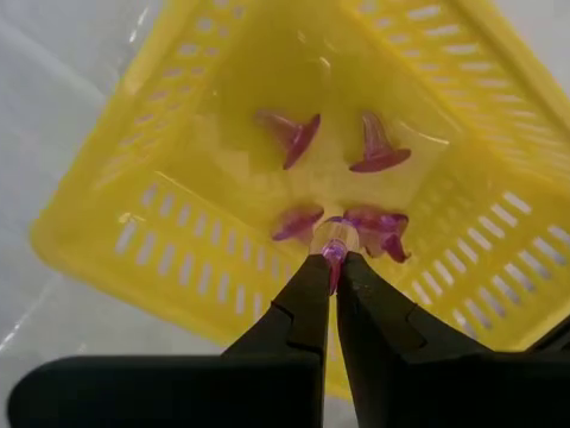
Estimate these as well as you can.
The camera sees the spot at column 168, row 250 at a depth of 126 mm.
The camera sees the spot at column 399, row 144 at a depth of 150 mm.
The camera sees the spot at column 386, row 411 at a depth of 66 mm.
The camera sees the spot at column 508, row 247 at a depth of 150 mm.
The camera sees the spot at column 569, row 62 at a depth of 146 mm.
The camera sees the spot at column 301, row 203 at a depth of 158 mm.
